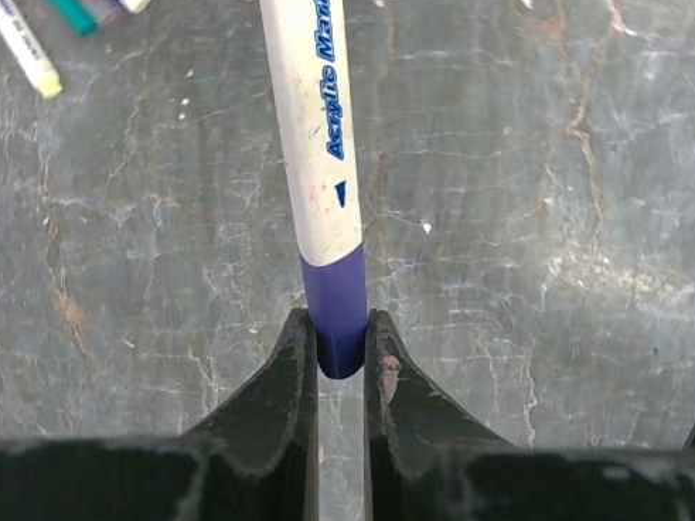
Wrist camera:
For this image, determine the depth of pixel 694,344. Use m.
Roughly 0.297 m.
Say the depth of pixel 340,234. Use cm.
Roughly 11.1 cm.
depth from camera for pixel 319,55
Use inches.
Roughly 3.7 in.
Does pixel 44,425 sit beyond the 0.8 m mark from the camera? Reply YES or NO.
NO.
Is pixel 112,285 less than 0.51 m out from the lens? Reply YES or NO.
YES.
